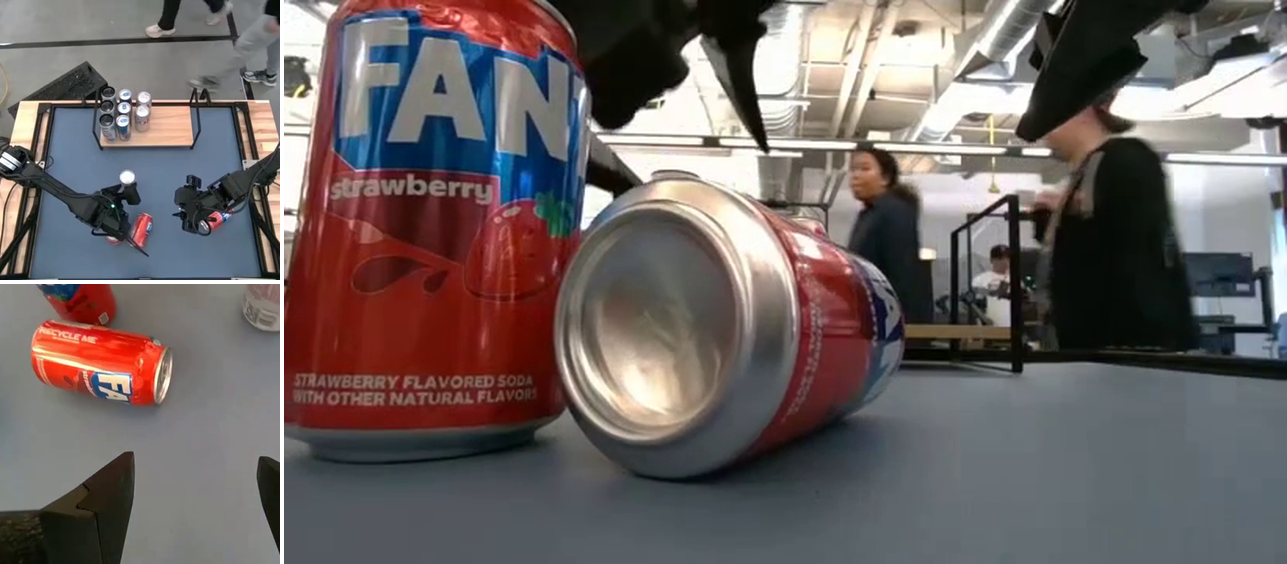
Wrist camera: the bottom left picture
[request] If I want the fingers aimed exactly at the white can at [274, 306], how do I shift them without going forward?
[reply] right: 8.8 cm; up: 7.8 cm
[request] How far in the gripper's pointing direction does the white can at [274, 306] lie beyond the fingertips?
[reply] 17.8 cm
